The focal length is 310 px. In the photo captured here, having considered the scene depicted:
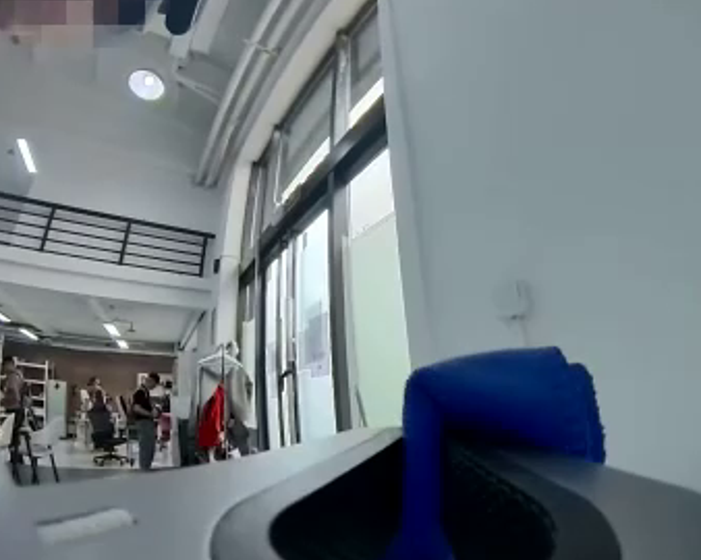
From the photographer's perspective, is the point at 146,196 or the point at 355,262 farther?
the point at 146,196

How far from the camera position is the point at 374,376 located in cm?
163.4

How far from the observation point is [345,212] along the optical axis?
2117 millimetres

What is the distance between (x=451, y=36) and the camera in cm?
98.1

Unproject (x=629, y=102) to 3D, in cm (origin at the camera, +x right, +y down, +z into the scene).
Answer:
(57.2, -39.1, 44.6)

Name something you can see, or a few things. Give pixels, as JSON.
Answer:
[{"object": "cloth", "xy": [469, 424]}]

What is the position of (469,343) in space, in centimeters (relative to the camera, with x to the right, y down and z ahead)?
(30.9, 17.0, 77.6)

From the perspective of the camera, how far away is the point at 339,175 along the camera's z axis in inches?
85.60

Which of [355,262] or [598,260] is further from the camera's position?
[355,262]

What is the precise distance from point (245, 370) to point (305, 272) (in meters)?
1.769

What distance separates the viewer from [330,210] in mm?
2135

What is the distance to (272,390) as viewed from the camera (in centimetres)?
287.0

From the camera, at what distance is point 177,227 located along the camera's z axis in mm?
5208

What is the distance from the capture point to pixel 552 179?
610 millimetres

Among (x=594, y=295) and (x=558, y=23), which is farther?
(x=558, y=23)

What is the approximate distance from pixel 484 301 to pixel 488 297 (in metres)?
0.016

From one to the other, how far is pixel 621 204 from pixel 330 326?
165.7 cm

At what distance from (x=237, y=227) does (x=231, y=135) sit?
1.421m
